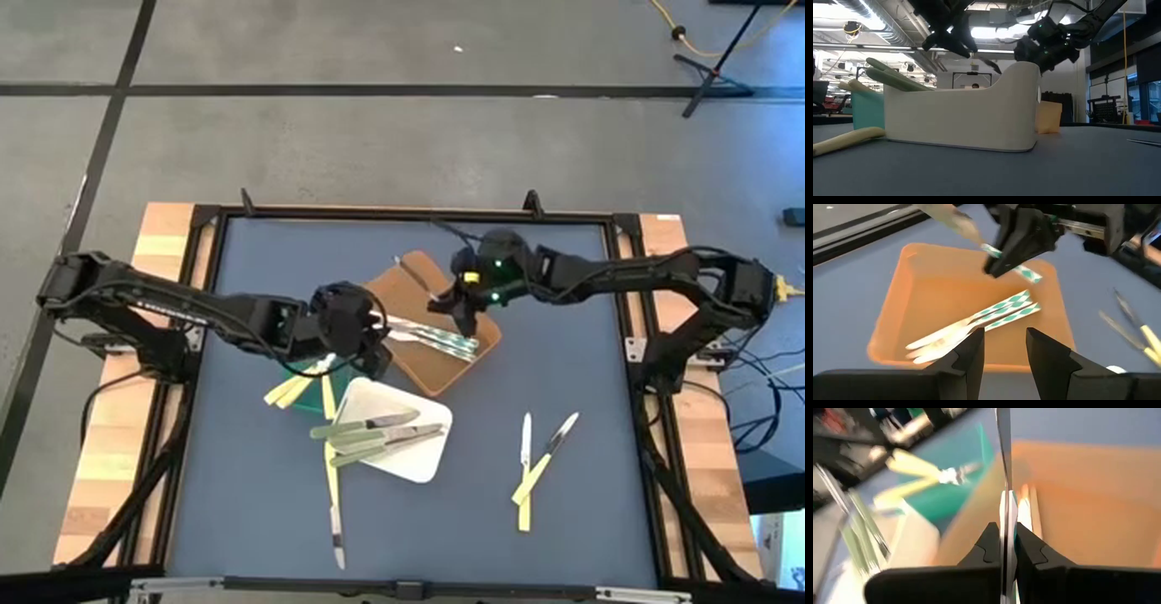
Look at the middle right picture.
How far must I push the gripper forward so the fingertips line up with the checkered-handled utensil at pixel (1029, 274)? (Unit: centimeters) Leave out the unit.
11.1
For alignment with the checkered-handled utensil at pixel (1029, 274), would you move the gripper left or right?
right
